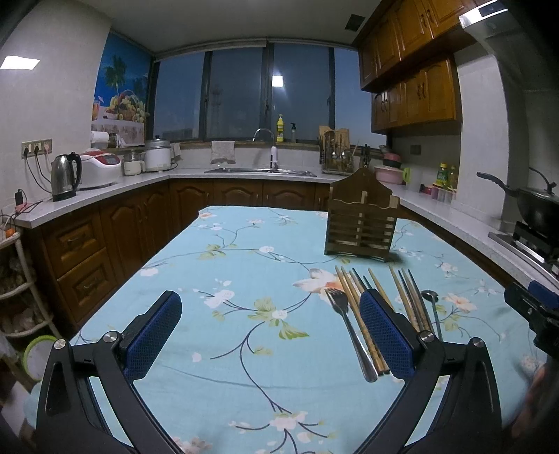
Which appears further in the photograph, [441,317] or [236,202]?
[236,202]

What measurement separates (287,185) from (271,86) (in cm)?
126.3

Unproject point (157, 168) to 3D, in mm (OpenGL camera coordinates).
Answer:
(-1006, 548, -1691)

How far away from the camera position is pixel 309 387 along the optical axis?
0.162m

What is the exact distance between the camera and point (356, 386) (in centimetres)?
15.7

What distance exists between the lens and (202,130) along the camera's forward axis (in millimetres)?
2054

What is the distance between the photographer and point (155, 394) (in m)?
0.135

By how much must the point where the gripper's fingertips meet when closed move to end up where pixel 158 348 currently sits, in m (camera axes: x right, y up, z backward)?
(-0.049, -0.017, 0.056)

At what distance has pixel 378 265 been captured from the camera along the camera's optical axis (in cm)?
39.3

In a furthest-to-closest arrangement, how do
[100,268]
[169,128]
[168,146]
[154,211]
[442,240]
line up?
[169,128] → [168,146] → [154,211] → [100,268] → [442,240]

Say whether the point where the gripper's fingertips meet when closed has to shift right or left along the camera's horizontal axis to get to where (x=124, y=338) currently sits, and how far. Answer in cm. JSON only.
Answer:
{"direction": "left", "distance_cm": 5.5}

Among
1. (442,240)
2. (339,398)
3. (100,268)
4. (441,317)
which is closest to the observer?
(339,398)

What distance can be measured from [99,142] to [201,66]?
141.7cm

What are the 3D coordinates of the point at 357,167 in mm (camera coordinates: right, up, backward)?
(828, 583, -1844)

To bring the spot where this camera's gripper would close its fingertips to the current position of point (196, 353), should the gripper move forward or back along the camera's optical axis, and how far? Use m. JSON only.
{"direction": "forward", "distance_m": 0.062}

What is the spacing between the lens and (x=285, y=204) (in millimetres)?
1490

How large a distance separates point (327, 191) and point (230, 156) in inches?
40.07

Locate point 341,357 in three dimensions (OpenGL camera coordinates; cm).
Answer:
(7.8, -14.0, -19.6)

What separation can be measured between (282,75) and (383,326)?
2.420 meters

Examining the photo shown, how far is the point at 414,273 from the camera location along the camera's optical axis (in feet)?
1.167

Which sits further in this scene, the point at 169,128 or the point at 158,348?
the point at 169,128

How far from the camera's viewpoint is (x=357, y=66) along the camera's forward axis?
1687mm

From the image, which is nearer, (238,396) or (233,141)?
(238,396)

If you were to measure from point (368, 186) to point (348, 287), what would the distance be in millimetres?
236

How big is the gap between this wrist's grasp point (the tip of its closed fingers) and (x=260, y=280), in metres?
0.213

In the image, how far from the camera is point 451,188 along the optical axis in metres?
0.869

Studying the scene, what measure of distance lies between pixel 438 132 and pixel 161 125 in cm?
268.8
